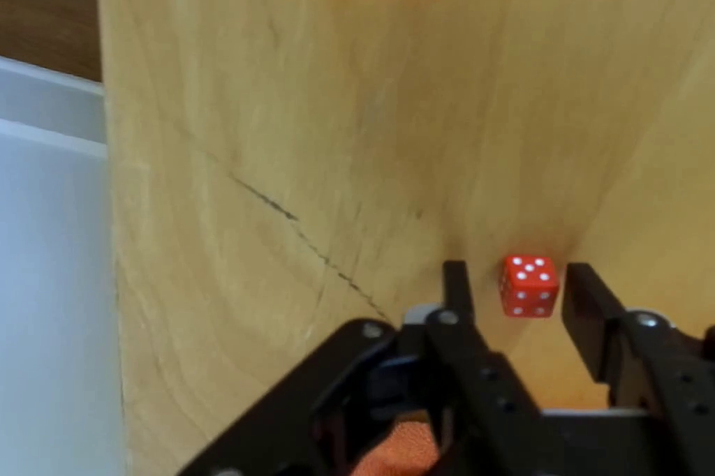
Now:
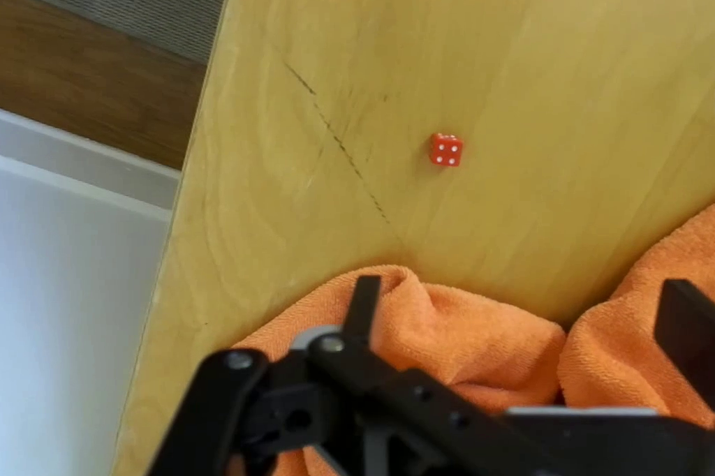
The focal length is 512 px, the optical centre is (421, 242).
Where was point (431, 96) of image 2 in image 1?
[501, 204]
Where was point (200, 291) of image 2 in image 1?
[183, 450]
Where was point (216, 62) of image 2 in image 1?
[115, 189]
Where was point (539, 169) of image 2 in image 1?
[686, 289]
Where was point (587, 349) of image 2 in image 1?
out of view
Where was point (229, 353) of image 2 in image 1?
on the gripper
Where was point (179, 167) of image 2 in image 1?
hidden
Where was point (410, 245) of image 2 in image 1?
hidden
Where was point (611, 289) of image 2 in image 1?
out of view
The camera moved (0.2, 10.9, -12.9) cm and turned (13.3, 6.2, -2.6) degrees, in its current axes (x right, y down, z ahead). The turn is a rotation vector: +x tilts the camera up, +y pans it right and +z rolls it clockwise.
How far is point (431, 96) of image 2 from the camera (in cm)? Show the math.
In image 1: (501, 204)
Lens distortion: small
Corrected for the turn = (501, 204) rotated by (-13.3, -6.2, 2.6) degrees = (444, 326)
Disparity in y = 326 - 96 = 230 px
Pixels from centre = 326 - 242 = 84 px
Depth = (focal length * move down - pixels from centre * move ahead) / disparity = (512 * 10.9 - 84 * (-12.9)) / 230 = (5580.8 - (-1083.6)) / 230 = 6664.4 / 230 = 29.0 cm
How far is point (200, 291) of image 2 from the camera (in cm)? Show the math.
In image 1: (183, 450)
Lens distortion: small
Corrected for the turn = (183, 450) rotated by (-13.3, -6.2, 2.6) degrees = (57, 611)
Disparity in y = 611 - 291 = 320 px
Pixels from centre = 611 - 242 = 369 px
Depth = (focal length * move down - pixels from centre * move ahead) / disparity = (512 * 10.9 - 369 * (-12.9)) / 320 = (5580.8 - (-4760.1)) / 320 = 10340.9 / 320 = 32.3 cm
